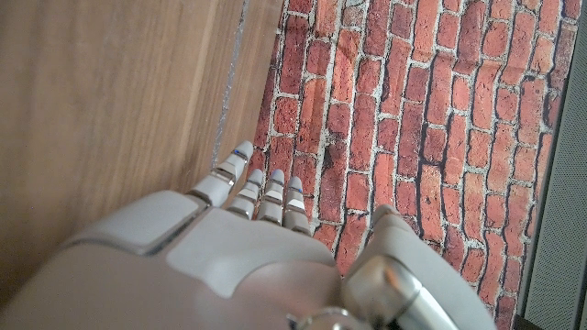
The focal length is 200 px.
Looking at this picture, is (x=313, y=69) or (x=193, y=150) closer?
(x=193, y=150)

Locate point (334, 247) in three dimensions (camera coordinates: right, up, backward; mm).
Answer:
(93, -174, -511)

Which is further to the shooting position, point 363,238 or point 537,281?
point 537,281

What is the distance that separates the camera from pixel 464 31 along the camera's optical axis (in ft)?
1.83

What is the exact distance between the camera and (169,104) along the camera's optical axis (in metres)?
0.14

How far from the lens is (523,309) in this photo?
1120mm

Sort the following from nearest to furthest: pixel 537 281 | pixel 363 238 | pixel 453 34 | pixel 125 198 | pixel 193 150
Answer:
pixel 125 198 → pixel 193 150 → pixel 363 238 → pixel 453 34 → pixel 537 281

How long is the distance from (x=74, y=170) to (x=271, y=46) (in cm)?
46.5

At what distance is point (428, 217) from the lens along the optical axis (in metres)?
0.53

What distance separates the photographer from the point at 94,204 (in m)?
0.10

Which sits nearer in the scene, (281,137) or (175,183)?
(175,183)

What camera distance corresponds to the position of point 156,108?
0.13m

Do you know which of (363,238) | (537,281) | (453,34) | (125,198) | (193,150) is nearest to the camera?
(125,198)

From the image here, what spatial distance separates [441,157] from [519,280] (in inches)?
15.43

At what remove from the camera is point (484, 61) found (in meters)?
0.56

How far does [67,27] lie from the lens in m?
0.07

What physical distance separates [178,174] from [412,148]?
0.56 m

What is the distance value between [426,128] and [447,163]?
10.4cm

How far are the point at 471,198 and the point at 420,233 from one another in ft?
0.61

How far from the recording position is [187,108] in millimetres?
166

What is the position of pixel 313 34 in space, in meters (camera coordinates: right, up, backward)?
(0.041, 0.324, -0.518)

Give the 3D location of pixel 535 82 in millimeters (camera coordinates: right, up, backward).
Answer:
(669, 234, -573)

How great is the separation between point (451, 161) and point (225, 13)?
620 millimetres
